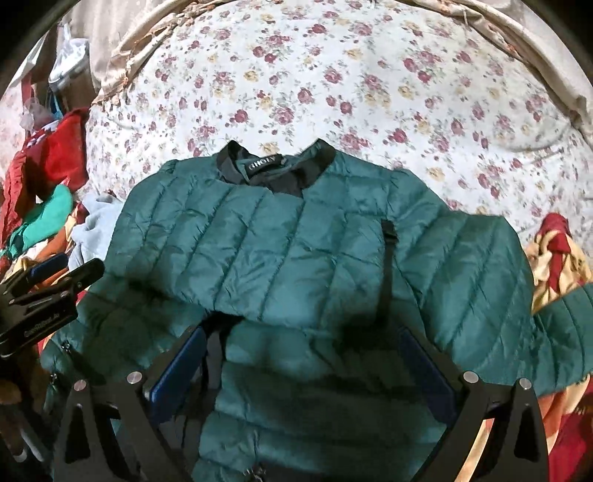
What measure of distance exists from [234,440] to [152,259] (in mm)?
216

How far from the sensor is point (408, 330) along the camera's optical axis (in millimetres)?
99

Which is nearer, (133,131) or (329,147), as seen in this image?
(329,147)

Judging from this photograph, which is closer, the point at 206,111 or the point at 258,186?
the point at 258,186

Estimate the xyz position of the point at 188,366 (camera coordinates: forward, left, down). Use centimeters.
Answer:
(8.5, 4.9, 4.6)

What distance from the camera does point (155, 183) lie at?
27.6cm

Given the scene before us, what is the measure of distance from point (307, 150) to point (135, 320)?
1.032 feet

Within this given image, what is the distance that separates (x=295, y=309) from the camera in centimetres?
19.5

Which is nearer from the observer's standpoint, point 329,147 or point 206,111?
point 329,147

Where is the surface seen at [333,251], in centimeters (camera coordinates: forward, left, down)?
(22.6, -3.4, -1.1)

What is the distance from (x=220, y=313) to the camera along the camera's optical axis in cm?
20.6

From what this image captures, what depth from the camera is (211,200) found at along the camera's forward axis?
0.251 metres

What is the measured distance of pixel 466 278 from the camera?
0.170 meters

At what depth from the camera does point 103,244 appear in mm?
339

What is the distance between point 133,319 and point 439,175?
1.479 feet

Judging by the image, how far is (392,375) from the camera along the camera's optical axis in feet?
0.537

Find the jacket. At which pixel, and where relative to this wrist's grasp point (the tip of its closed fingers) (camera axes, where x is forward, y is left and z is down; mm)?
[297,252], offset (94, 3, -46)

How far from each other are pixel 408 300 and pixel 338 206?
0.458 feet
